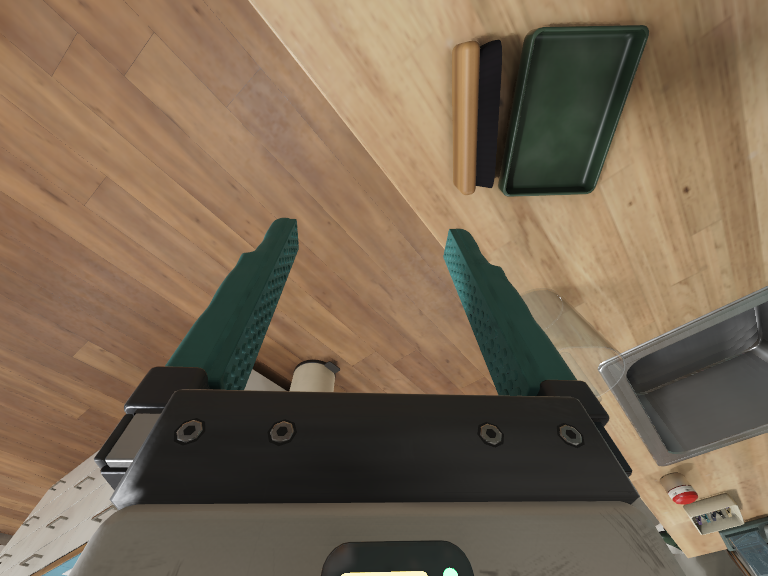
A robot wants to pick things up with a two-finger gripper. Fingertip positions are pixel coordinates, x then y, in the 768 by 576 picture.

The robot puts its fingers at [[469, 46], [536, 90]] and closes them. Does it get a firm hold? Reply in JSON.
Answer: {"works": false, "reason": "finger_hits_object"}

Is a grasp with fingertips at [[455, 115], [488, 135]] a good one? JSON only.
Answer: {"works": false, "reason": "too_narrow"}

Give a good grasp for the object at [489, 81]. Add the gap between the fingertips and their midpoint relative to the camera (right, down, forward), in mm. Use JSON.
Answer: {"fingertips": [[439, 106], [502, 143]], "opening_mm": 88, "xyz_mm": [101, -187, 370]}

